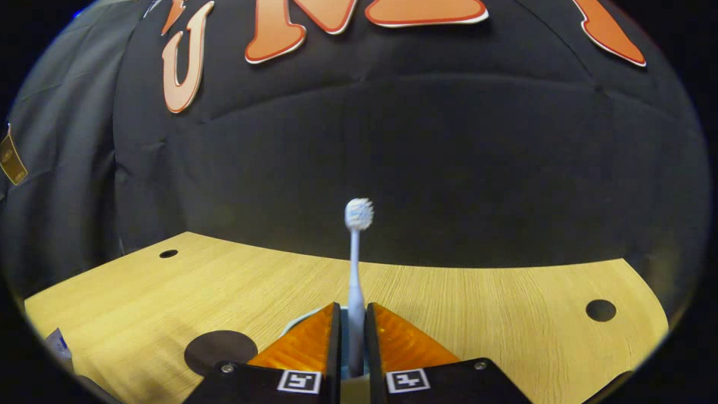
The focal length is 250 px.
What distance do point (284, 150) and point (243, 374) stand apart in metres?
0.410

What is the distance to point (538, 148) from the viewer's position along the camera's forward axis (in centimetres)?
28.9

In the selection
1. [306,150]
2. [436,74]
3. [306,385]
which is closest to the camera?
[306,385]

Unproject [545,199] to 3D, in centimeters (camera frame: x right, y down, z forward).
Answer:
(29.5, -1.2, 31.5)

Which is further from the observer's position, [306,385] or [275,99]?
[275,99]

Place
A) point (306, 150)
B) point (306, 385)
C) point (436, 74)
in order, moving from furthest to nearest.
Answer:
point (306, 150), point (436, 74), point (306, 385)

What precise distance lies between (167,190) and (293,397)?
77.4 cm

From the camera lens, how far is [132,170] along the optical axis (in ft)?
1.653

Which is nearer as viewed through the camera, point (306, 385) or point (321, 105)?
point (306, 385)

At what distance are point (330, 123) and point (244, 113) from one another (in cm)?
17.4

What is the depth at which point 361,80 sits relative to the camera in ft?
1.076

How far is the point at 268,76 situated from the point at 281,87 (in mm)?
37

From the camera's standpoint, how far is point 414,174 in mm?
373

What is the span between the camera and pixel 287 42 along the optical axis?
1.010 ft

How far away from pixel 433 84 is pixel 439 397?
14.44 inches

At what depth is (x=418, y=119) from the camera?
333 millimetres

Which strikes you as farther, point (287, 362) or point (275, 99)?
point (275, 99)

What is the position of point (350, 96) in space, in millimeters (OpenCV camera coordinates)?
(-10, -180, 345)

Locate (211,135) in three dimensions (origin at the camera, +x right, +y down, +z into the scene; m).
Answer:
(-0.308, -0.167, 0.446)

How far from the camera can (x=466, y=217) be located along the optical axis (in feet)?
1.234

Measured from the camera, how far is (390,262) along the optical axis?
1.508 feet

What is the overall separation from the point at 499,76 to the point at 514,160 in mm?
138

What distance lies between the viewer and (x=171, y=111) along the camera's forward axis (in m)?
0.453
